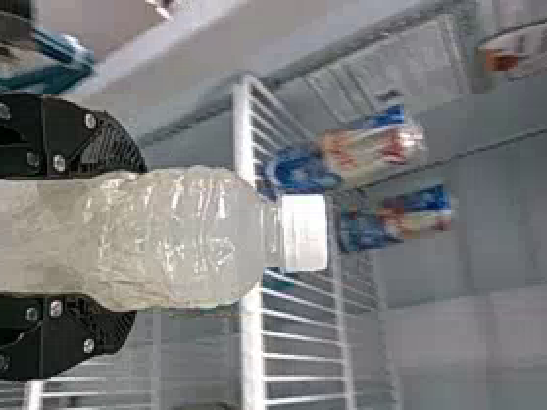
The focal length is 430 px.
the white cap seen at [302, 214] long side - 2.8 centimetres
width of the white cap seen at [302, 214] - 1.7 centimetres
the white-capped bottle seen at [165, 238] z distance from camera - 14.5 centimetres
